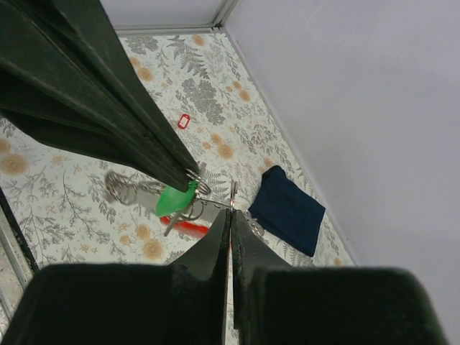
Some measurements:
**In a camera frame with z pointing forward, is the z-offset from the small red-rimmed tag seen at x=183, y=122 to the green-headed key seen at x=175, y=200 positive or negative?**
Negative

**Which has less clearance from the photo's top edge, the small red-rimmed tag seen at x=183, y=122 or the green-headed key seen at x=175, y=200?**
The small red-rimmed tag

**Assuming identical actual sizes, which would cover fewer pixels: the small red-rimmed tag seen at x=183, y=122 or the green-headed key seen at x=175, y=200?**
The small red-rimmed tag

